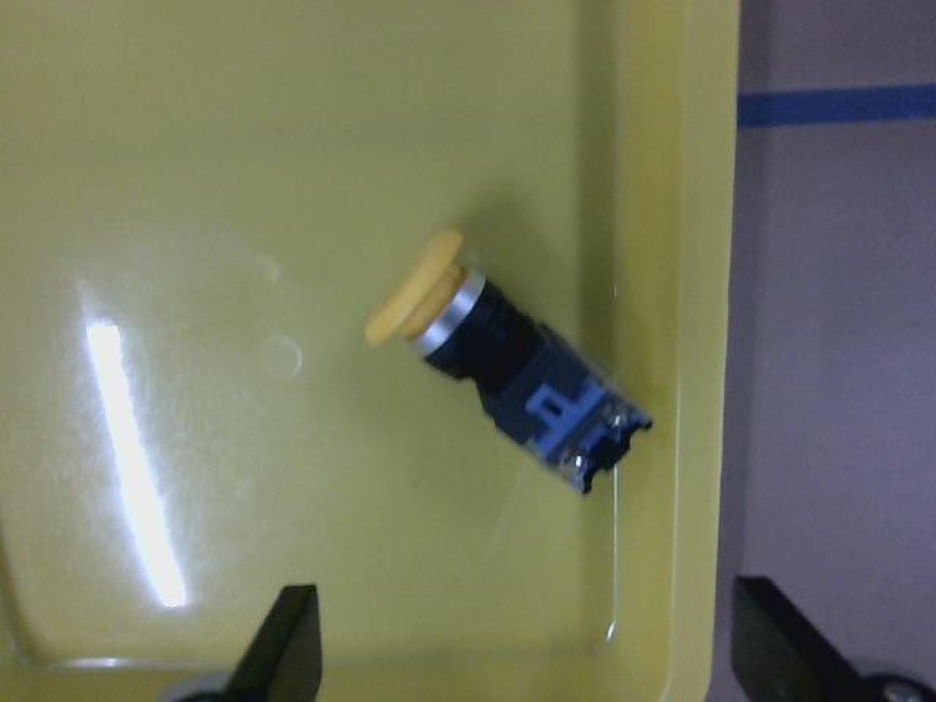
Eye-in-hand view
Ignoring sideways offset, the yellow button at pixel (505, 366) is ahead of the fingertips along the approach axis by 2.4 cm.
The gripper is lined up with the yellow button at pixel (505, 366) once it moves 0.3 cm left and 5.1 cm up.
